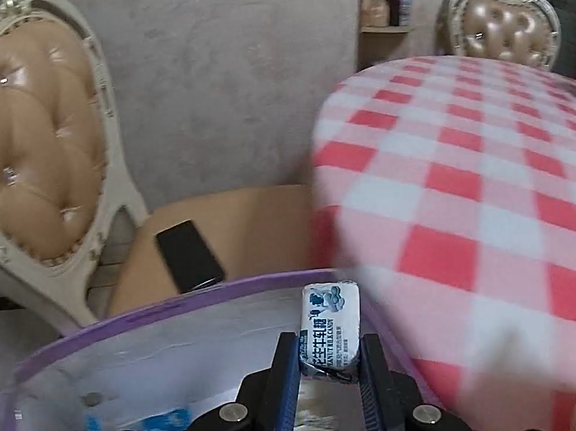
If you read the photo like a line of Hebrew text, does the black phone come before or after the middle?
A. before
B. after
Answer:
B.
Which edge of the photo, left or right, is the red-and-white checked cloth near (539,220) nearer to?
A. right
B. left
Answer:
A.
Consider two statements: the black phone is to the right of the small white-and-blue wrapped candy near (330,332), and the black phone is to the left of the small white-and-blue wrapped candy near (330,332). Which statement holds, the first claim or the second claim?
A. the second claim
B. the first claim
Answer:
A.
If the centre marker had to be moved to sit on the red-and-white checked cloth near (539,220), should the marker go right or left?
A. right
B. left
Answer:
A.
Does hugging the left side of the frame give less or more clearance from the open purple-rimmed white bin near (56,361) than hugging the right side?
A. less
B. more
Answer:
A.
